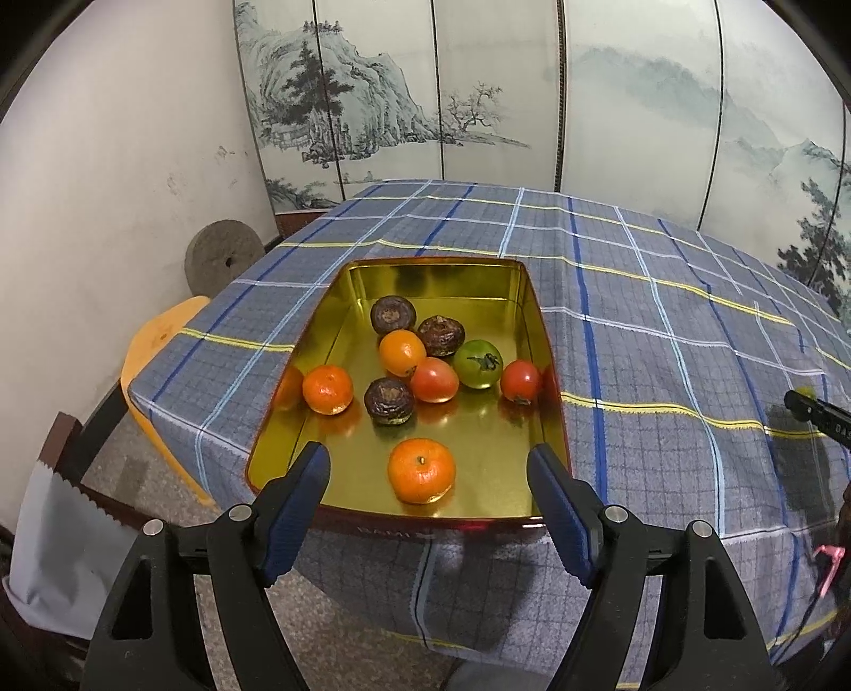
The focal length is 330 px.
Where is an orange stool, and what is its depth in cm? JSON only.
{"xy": [160, 340], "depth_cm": 59.0}
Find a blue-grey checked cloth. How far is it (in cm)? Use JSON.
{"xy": [665, 340], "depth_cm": 27.0}
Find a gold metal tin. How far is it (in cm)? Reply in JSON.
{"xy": [442, 277], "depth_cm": 31.1}
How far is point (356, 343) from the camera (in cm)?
29.3
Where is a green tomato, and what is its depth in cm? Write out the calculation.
Location: (477, 363)
Opposite edges: (456, 351), (499, 377)
Span in the image = √((499 - 456)² + (377 - 351)²) = 50 px
Physical span ≈ 3.5 cm
Distance = focal length · physical span / span in the image = 330 · 3.5 / 50 = 23.1 cm
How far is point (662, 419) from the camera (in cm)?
20.8
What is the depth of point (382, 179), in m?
1.237
